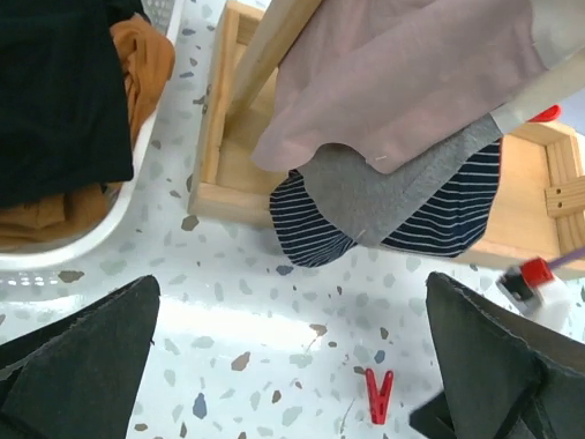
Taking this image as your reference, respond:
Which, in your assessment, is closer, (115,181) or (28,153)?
(28,153)

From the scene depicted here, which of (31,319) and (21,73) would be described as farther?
(31,319)

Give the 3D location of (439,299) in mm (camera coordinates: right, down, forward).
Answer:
(44, 24, 132)

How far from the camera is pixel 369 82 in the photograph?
220 millimetres

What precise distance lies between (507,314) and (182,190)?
0.40 meters

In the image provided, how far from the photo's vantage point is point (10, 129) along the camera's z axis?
0.29 metres

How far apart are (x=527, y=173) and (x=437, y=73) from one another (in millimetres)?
563

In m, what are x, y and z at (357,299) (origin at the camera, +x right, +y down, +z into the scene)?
(0.074, 0.091, 0.511)

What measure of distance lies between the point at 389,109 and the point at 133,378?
0.17 metres

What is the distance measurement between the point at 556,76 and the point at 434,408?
1.013ft

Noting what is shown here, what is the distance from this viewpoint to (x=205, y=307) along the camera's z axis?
44.4 cm

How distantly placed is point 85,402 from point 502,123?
0.21m

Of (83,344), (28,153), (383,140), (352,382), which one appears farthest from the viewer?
(352,382)

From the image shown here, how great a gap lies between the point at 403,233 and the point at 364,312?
0.23 meters

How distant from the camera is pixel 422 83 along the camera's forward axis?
21.2 cm

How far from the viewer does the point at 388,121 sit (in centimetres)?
23.6

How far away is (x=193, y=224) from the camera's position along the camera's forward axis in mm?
462

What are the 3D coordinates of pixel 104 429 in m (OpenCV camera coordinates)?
(-0.045, 0.050, 0.110)

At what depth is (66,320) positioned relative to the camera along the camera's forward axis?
0.11 m

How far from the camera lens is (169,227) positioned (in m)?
0.45

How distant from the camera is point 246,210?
0.45 meters

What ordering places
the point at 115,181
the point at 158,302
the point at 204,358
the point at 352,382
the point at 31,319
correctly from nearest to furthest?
the point at 158,302 < the point at 115,181 < the point at 31,319 < the point at 204,358 < the point at 352,382

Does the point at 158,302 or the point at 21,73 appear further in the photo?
the point at 21,73
